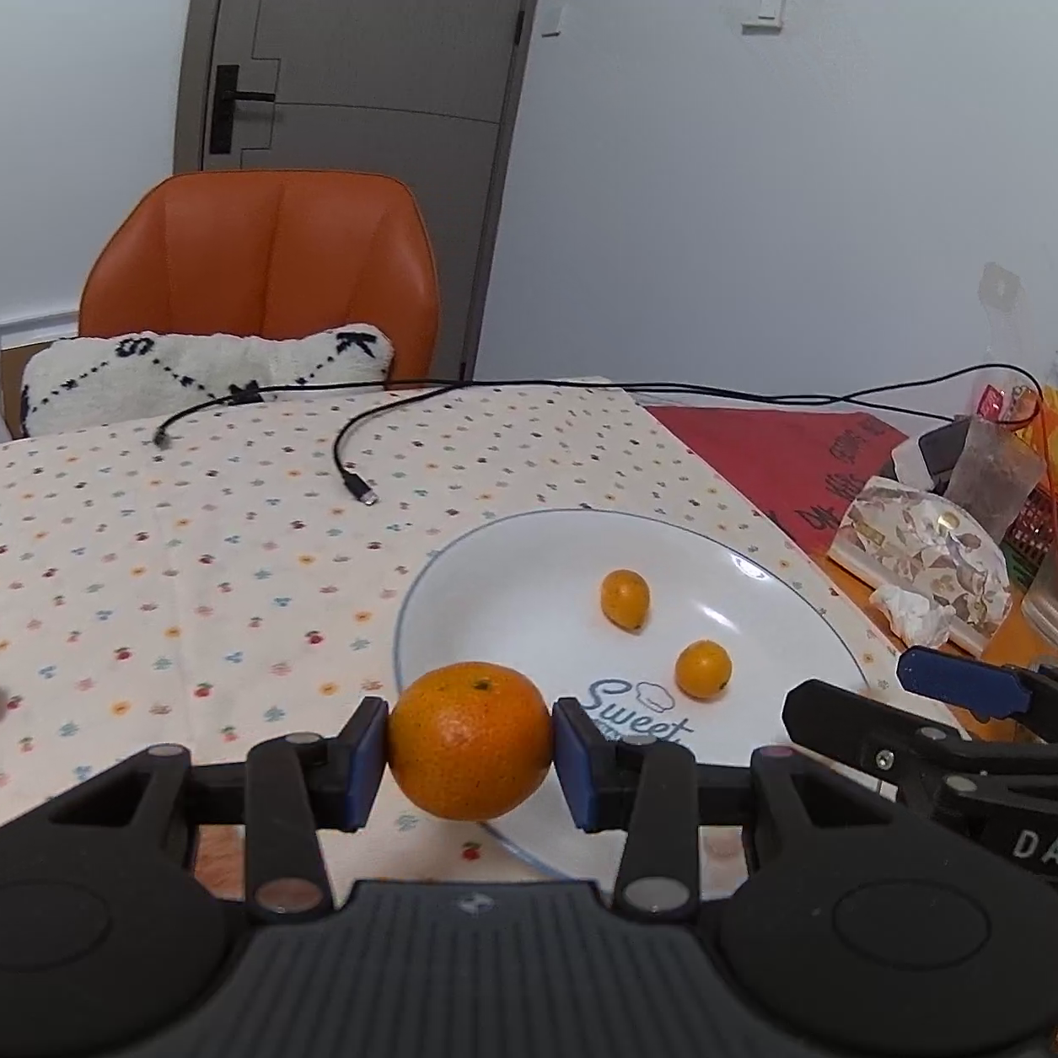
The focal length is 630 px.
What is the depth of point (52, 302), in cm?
119.6
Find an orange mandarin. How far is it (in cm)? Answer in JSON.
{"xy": [470, 740], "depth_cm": 13.7}
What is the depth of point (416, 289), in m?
0.682
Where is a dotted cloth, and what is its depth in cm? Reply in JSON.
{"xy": [142, 539], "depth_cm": 30.0}
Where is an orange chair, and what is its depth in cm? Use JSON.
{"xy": [265, 245], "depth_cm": 71.1}
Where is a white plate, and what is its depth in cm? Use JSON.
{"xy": [504, 574], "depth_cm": 28.1}
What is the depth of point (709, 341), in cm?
101.3
